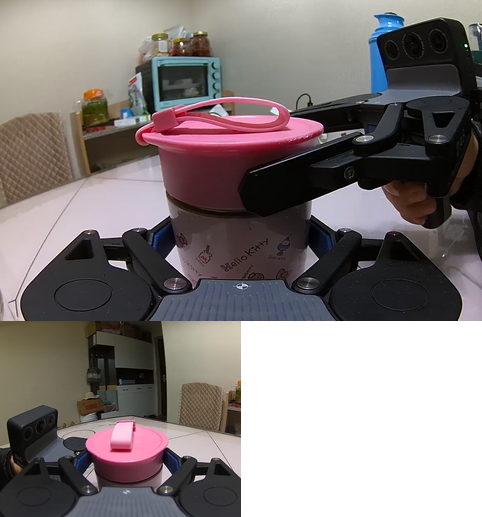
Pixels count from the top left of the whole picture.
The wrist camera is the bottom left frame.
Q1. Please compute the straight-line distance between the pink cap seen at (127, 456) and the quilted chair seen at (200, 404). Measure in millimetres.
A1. 1152mm.

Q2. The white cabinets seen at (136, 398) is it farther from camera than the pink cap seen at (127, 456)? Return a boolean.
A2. True

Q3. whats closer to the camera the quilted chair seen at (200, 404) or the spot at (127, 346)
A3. The quilted chair seen at (200, 404).

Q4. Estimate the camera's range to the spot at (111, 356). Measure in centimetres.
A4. 239.2cm.

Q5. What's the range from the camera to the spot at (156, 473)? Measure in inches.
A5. 4.6in.

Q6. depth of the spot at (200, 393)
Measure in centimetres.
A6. 100.7cm.

